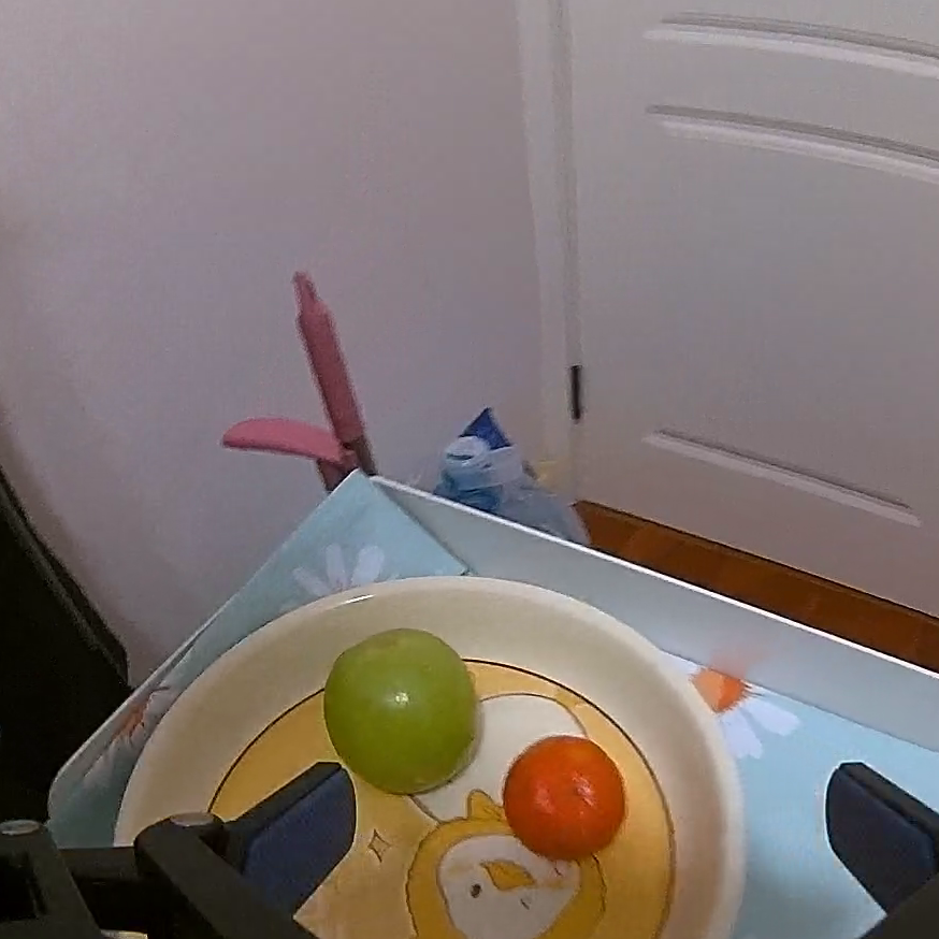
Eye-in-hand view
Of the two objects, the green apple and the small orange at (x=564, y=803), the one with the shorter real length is the small orange.
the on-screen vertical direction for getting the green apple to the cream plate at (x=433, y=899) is down
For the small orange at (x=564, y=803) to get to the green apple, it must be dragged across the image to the left.
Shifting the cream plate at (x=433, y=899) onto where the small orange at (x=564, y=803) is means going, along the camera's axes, 4.2 cm right, 3.6 cm up and 0.7 cm back.
